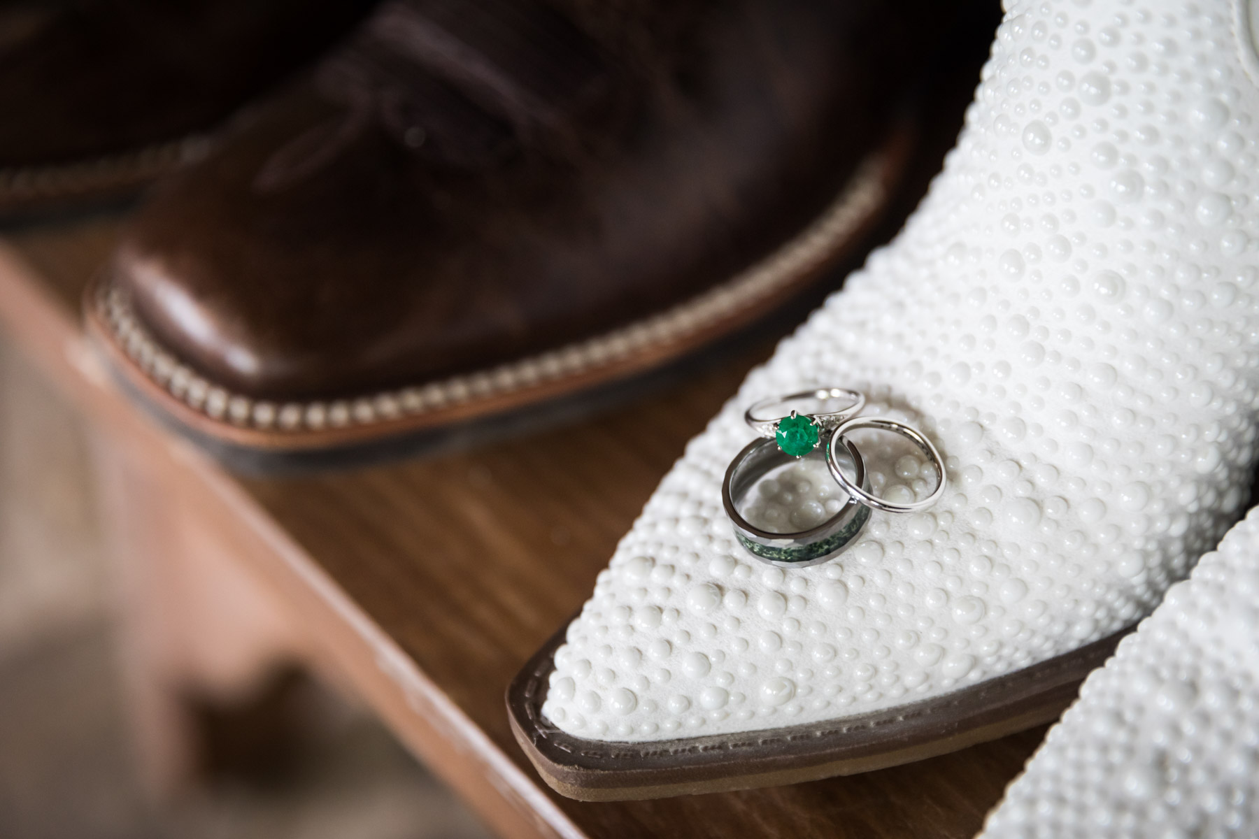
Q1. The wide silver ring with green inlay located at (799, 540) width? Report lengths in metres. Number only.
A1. 0.02

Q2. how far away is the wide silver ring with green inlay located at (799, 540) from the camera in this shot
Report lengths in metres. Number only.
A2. 0.23

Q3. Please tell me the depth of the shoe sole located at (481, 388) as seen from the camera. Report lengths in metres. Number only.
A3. 0.30

